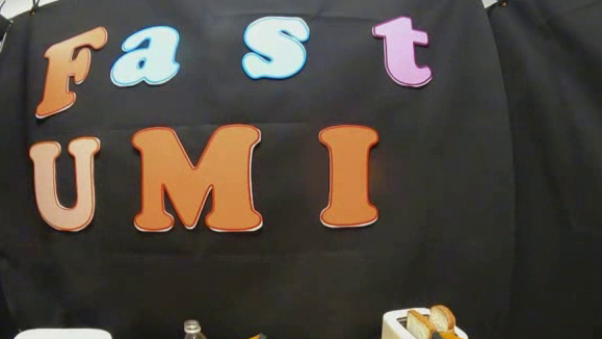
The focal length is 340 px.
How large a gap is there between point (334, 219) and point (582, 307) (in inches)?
29.29

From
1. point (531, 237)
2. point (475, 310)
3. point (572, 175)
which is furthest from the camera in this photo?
point (475, 310)

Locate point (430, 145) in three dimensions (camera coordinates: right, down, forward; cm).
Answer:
(38.1, -8.6, 92.7)

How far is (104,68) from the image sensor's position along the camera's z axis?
0.861m

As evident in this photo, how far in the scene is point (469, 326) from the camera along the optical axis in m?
0.861

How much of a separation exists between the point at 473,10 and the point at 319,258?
1.122 metres

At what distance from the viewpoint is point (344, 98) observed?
0.912 metres

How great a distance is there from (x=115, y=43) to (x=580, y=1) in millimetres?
1434

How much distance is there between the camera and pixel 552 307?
25.39 inches

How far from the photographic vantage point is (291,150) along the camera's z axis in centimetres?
88.5

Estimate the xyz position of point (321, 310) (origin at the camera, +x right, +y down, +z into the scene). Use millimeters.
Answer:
(49, 447, 856)

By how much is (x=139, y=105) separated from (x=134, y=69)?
139 mm

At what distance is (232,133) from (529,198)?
882 mm

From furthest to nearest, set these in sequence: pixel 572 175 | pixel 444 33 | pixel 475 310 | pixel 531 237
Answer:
1. pixel 444 33
2. pixel 475 310
3. pixel 531 237
4. pixel 572 175

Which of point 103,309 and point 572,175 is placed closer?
point 572,175

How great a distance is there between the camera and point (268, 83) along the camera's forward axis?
89.6 cm

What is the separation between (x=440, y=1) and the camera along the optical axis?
98.6 cm

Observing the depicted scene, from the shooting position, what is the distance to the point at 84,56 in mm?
858

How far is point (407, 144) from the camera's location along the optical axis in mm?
920

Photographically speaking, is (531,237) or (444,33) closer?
(531,237)

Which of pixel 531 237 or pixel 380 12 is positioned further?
pixel 380 12

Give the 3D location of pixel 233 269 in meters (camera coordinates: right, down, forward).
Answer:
(-0.188, 0.301, 0.847)

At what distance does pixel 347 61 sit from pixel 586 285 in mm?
971
